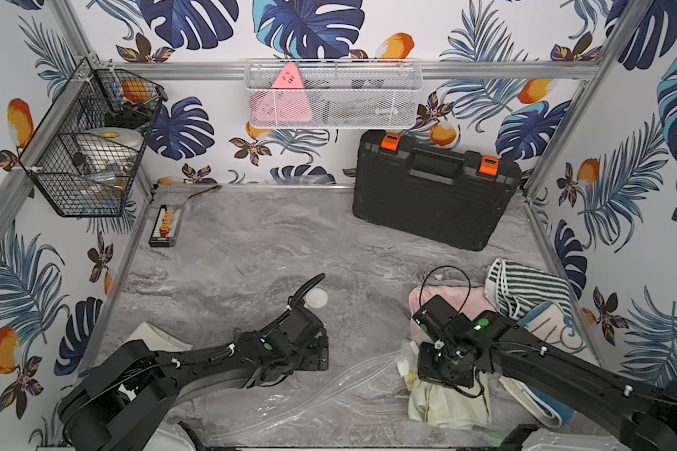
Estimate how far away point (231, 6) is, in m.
0.850
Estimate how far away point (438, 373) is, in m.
0.735
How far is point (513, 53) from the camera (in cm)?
93.6
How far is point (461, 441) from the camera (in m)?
0.801
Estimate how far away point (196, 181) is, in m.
1.267
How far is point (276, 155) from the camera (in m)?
1.184
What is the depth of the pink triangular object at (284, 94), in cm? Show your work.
True size ≈ 12.3 cm
Edges: (284, 66), (284, 123)
Size in pixels = 123 − 66 = 57 px
Focal length ≈ 400 px
Depth = focal length × true size / size in pixels = 400 × 12.3 / 57 = 86.3 cm
